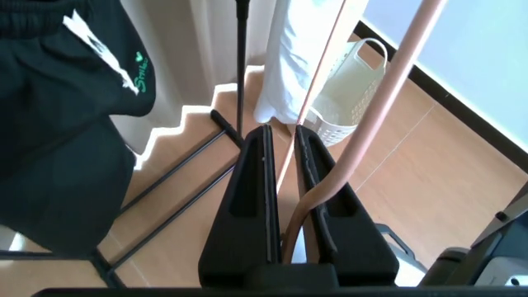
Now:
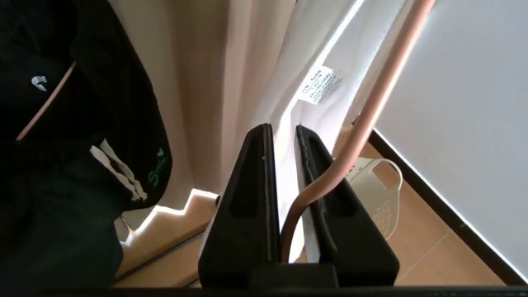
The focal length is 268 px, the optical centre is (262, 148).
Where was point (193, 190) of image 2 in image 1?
[184, 106]
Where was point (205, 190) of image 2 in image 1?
[196, 105]
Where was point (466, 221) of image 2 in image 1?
[451, 91]
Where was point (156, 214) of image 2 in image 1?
[156, 138]
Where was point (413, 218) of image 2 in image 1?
[401, 98]
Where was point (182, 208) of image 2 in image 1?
[178, 125]
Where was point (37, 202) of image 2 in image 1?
[33, 70]
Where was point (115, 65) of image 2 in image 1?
out of view
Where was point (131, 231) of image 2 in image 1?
[138, 156]
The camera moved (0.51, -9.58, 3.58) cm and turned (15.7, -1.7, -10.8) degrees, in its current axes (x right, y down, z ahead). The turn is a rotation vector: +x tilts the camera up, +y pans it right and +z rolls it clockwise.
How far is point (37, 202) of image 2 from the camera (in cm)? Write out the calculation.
Same point in image 1: (33, 70)
Lens distortion: small
With the camera's turn undone = (33, 70) rotated by (-15.7, 1.7, 10.8) degrees = (69, 109)
Disparity in y = 109 − 202 = -93 px
Pixels from centre = 109 − 148 = -39 px
Depth = (focal length × move down − pixels from centre × move ahead) ÷ disparity = (268 × (-9.58) − (-39) × 3.58) ÷ (-93) = (-2567.44 − (-139.62)) ÷ (-93) = -2427.82 ÷ (-93) = 26.1 cm
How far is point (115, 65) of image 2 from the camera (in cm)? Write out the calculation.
Same point in image 1: out of view, so can't triangulate
Estimated depth ≈ 38.0 cm
